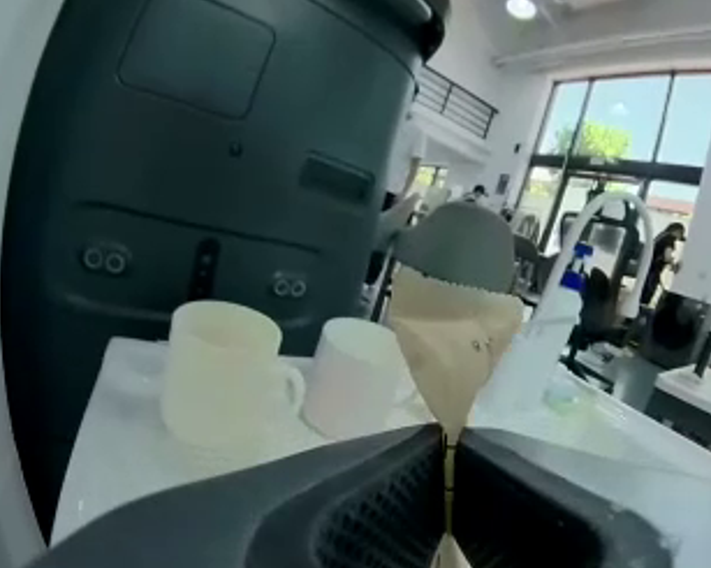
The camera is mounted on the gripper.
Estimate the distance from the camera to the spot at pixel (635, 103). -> The depth is 394 centimetres.
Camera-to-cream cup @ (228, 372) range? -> 25 centimetres or so.
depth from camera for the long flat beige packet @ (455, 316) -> I'd say 11 centimetres.
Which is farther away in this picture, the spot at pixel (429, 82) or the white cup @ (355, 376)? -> Probably the spot at pixel (429, 82).
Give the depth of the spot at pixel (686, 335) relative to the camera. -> About 269 centimetres.
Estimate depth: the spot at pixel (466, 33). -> About 513 centimetres from the camera.
